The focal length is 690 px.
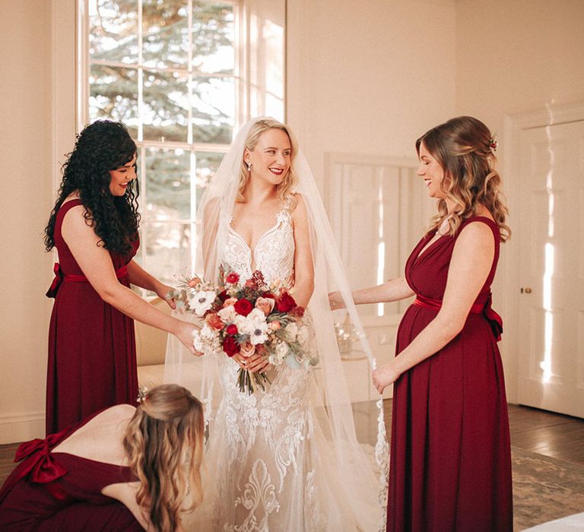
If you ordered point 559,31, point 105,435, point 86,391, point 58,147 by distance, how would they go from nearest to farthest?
point 105,435, point 86,391, point 58,147, point 559,31

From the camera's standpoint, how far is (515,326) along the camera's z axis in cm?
676

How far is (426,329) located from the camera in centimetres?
251

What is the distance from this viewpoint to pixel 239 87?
6.30 metres

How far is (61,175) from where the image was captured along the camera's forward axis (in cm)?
518

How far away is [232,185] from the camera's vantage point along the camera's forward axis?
3250 millimetres

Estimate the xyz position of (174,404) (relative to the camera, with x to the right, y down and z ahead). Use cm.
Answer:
(-39, 46, 230)

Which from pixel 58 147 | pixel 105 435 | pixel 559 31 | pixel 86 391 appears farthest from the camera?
pixel 559 31

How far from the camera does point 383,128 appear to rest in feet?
22.8

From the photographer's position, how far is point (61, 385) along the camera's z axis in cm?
314

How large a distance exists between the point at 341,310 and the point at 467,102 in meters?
4.47

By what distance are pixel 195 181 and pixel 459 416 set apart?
415cm

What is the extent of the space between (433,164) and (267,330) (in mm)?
876

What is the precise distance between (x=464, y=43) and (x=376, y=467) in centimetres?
469

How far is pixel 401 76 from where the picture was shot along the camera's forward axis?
23.0 ft

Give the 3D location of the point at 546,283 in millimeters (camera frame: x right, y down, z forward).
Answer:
(2360, 166, 6441)

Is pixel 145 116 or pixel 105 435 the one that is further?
pixel 145 116

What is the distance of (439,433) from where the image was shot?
2.55m

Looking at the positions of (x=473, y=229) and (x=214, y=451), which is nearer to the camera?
(x=473, y=229)

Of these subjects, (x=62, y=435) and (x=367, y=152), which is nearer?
(x=62, y=435)

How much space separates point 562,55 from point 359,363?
3.38m

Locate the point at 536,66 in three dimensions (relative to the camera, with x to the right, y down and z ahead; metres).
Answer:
(2.28, -1.86, 6.48)

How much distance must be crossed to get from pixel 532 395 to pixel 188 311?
456 centimetres
